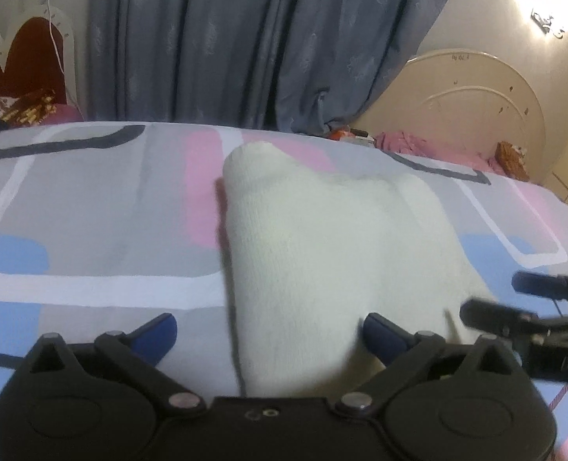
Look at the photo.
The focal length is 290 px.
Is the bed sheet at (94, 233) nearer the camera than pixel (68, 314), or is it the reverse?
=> pixel (68, 314)
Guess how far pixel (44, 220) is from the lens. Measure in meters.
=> 0.161 m
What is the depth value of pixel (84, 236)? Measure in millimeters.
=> 163 mm
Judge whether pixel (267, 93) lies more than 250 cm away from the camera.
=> nope
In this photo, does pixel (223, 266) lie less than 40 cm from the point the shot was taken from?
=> yep
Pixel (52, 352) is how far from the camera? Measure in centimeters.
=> 6.8 cm
